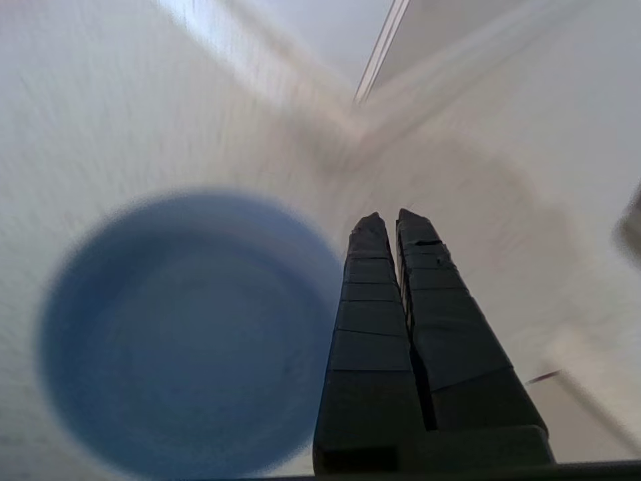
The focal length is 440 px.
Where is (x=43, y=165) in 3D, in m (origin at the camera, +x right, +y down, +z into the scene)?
(-0.139, -0.038, 0.232)

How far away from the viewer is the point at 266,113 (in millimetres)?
283

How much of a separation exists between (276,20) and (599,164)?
0.307 meters

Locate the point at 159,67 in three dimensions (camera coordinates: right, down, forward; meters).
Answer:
(-0.099, -0.108, 0.281)

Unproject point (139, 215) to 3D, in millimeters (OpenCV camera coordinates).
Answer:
(-75, -10, 188)

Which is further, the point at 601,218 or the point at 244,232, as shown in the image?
the point at 601,218

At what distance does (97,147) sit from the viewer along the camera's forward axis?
0.798 ft

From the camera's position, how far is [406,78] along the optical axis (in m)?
0.272

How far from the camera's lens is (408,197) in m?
0.282

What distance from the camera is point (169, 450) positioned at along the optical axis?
6.89 inches

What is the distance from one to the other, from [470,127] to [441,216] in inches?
3.95

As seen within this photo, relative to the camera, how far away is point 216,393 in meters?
0.188

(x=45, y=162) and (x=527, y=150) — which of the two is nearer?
(x=45, y=162)

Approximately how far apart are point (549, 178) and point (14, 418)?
1.199ft

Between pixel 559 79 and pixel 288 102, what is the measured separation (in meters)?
0.312

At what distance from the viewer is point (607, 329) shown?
28.4 cm

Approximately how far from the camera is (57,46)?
273 millimetres

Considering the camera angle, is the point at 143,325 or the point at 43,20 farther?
the point at 43,20

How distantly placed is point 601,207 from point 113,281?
1.180 ft

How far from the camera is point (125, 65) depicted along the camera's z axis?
0.906 feet

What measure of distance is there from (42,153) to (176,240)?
0.097 metres
